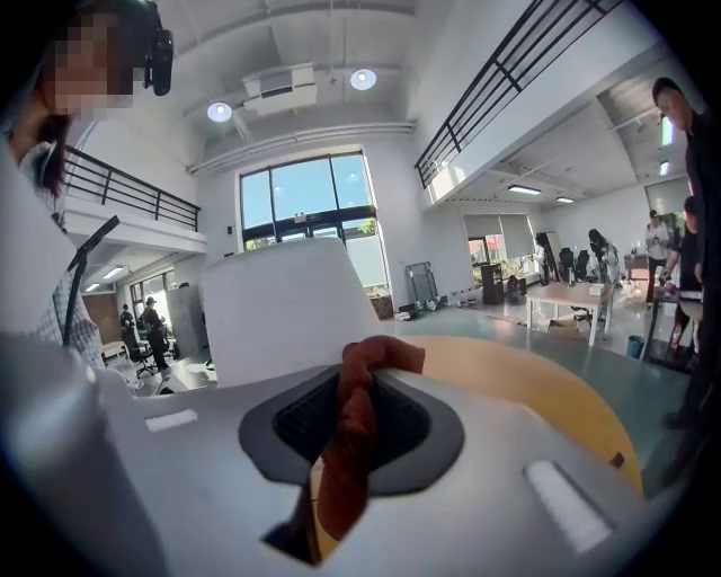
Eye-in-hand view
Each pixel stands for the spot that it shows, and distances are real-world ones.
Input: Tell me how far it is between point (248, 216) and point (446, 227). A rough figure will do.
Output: 5.2 m
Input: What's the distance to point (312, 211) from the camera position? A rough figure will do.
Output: 4.0 m
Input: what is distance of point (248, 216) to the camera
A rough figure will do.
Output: 3.9 m
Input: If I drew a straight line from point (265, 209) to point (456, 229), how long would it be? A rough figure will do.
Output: 5.0 m
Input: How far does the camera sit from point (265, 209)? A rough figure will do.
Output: 3.9 m
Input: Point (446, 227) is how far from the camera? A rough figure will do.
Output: 3.9 m
